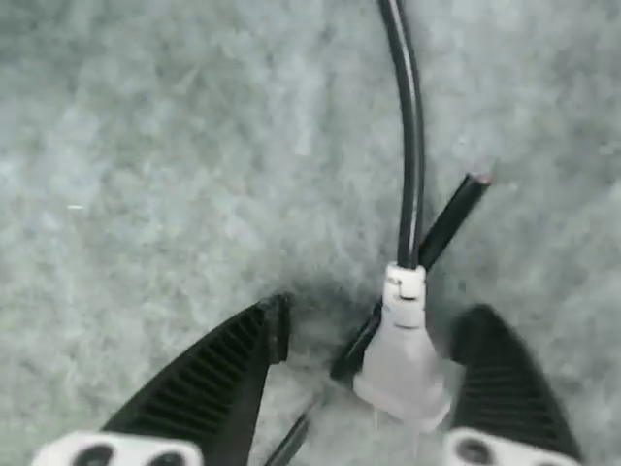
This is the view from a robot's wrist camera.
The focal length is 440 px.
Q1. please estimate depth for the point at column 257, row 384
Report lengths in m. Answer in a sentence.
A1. Seen from the camera, the point at column 257, row 384 lies at a depth of 0.104m.

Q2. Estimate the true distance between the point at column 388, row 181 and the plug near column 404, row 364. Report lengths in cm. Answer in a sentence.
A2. Taking depth into account, the point at column 388, row 181 and the plug near column 404, row 364 are 4.4cm apart.

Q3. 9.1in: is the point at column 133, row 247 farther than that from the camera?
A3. Nope

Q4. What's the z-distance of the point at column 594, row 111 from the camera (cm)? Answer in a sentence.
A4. Measured from the camera, the point at column 594, row 111 is 10.5cm away.

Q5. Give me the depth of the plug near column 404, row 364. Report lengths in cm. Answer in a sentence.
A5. The plug near column 404, row 364 sits 10.5cm from the camera.

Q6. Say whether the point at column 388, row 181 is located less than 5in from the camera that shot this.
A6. Yep

